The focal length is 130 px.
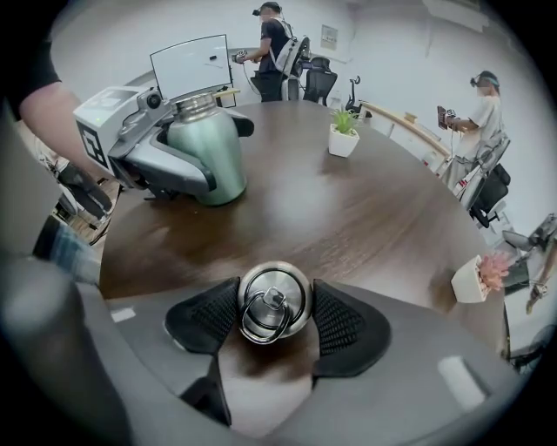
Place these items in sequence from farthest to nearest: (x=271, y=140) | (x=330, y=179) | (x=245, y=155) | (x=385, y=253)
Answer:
(x=271, y=140) > (x=245, y=155) > (x=330, y=179) > (x=385, y=253)

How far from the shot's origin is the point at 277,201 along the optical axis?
17.5 cm

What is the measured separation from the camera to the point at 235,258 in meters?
0.13

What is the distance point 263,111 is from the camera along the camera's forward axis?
0.43m

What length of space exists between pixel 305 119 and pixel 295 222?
409mm

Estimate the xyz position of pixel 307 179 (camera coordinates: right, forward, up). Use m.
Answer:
(0.048, 0.199, 0.060)

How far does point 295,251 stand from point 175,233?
15.5 cm

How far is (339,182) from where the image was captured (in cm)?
19.7

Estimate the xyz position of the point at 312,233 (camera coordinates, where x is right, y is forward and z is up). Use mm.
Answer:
(42, 149, -18)

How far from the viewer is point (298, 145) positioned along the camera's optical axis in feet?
0.86

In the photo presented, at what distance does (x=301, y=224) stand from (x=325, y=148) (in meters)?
0.21

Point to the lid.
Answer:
[274,301]

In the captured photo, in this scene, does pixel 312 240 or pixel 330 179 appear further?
pixel 330 179

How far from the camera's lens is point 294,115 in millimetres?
402

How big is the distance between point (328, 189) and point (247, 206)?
12.1 centimetres

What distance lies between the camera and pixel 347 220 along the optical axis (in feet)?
0.52

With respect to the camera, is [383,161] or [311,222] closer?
[311,222]

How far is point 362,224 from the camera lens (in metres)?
0.15
